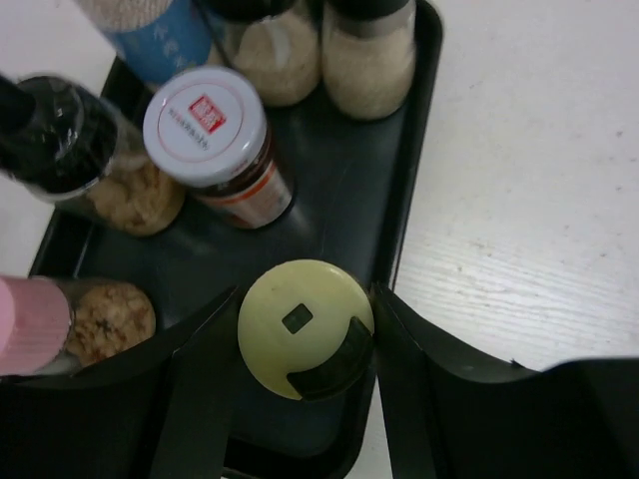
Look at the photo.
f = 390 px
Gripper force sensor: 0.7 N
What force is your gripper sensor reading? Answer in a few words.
0.7 N
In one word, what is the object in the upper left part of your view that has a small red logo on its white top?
Jar
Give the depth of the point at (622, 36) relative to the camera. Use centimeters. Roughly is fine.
28 centimeters
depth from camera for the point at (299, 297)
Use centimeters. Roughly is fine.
13 centimeters
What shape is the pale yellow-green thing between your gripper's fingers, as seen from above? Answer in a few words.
Round, like a disc
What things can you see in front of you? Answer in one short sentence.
I can see several jars of different kinds on a black tray, a pale yellow-green item between my gripper fingers, and a white surface.
